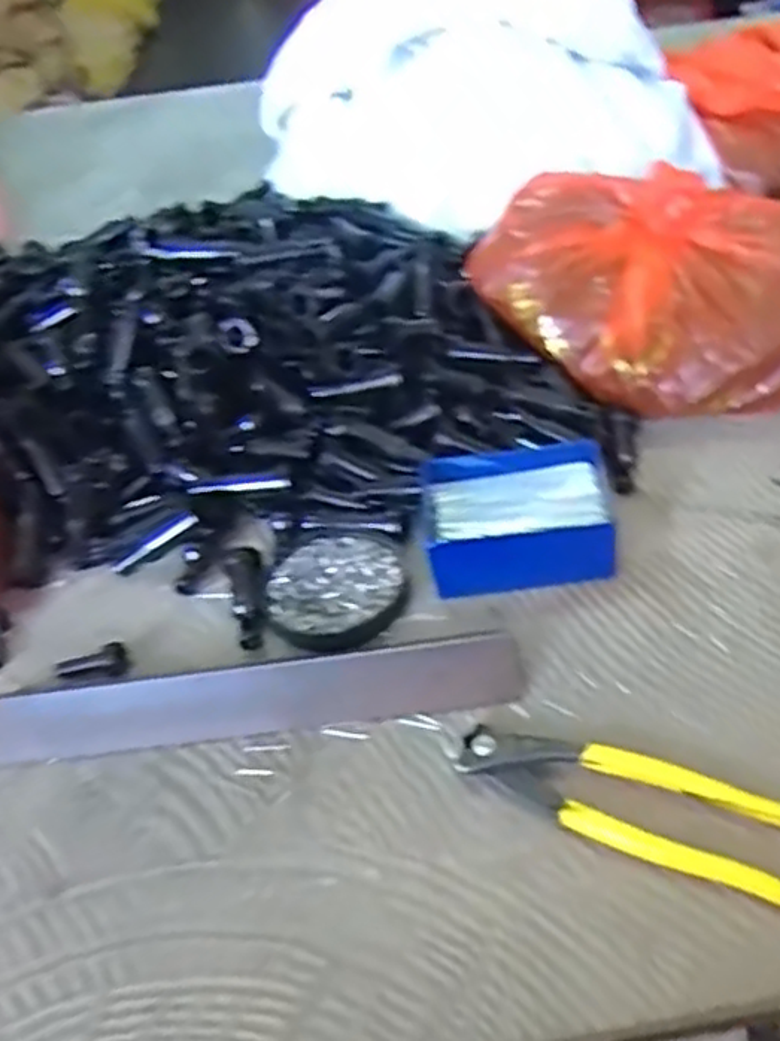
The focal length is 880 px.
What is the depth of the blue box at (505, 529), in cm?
52.3
